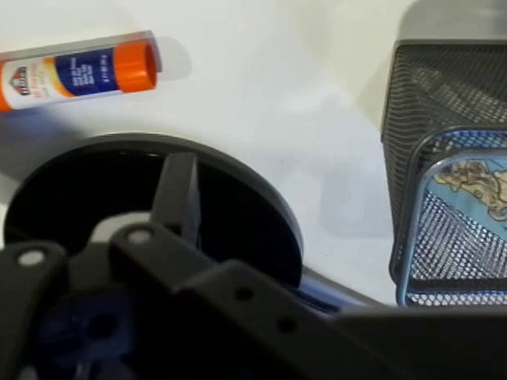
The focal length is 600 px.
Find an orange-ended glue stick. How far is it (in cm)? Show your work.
Location: (20, 83)
Edge pixels: (54, 55), (60, 100)
Span in the image = sqrt((60 - 54)^2 + (100 - 55)^2) = 45 px
Actual span ≈ 2.4 cm
Depth = focal length * actual span / span in the image = 600 * 2.4 / 45 = 32.0 cm
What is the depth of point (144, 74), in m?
0.317
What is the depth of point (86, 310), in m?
0.112
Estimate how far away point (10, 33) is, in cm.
33.3
